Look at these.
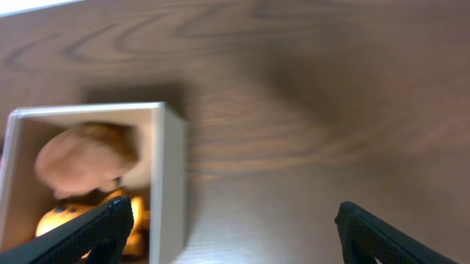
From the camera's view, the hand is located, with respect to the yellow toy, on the right.
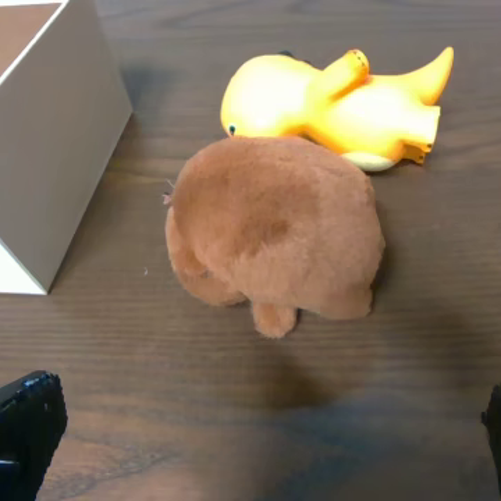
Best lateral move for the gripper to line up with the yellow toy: right.
